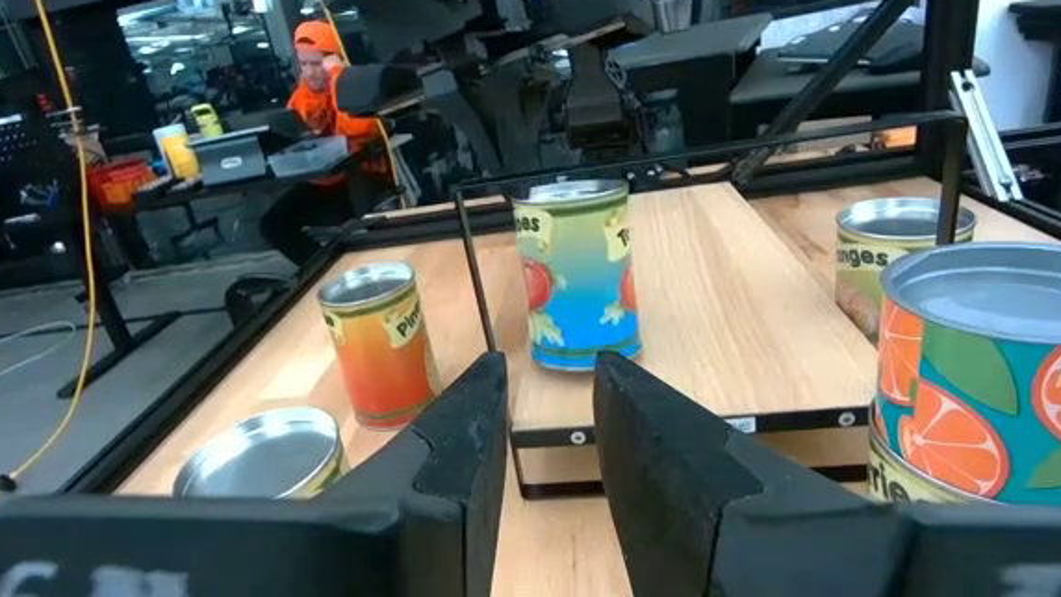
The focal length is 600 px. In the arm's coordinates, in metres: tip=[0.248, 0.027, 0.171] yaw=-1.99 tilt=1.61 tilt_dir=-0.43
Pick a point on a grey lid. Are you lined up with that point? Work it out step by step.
Grey lid: pixel (995, 290)
Going straight down, the gripper lands: below the image
Gap right in the image ≈ 0.138 m
Gap up in the image ≈ 0.069 m
Image right, in the arm's axes = (cos(yaw), sin(yaw)) = (cos(-1.99), sin(-1.99)) = (-0.407, -0.913)
Image up, in the arm's axes = (-sin(yaw), cos(yaw)) = (0.913, -0.407)
Move = gap right × image right + gap up × image up = 0.138 × (-0.407, -0.913) + 0.069 × (0.913, -0.407) = (0.007, -0.154) m
Target = tip + move = (0.248, 0.027) + (0.007, -0.154) = (0.255, -0.127) m
Length of the move = √(0.007² + (-0.154)²) = 0.154 m
Lined up (within 0.02 m)? 0.154 ≥ 0.02, so no
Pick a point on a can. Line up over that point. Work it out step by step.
Can: pixel (570, 214)
Going straight down, the gripper lands: below the image
Gap right in the image ≈ 0.028 m
Gap up in the image ≈ 0.208 m
Image right, in the arm's axes = (cos(yaw), sin(yaw)) = (cos(-1.99), sin(-1.99)) = (-0.407, -0.913)
Image up, in the arm's axes = (-sin(yaw), cos(yaw)) = (0.913, -0.407)
Move = gap right × image right + gap up × image up = 0.028 × (-0.407, -0.913) + 0.208 × (0.913, -0.407) = (0.179, -0.110) m
Target = tip + move = (0.248, 0.027) + (0.179, -0.110) = (0.427, -0.083) m
Length of the move = √(0.179² + (-0.110)²) = 0.210 m
Lined up already (within 0.02 m)? 0.210 ≥ 0.02, so no
